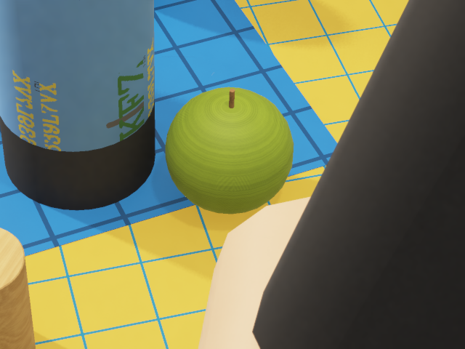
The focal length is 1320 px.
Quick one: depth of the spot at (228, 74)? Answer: around 71.9cm
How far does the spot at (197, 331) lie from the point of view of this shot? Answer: around 59.5cm
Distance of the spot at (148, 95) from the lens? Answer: around 62.4cm
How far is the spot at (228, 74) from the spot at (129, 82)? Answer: around 12.6cm
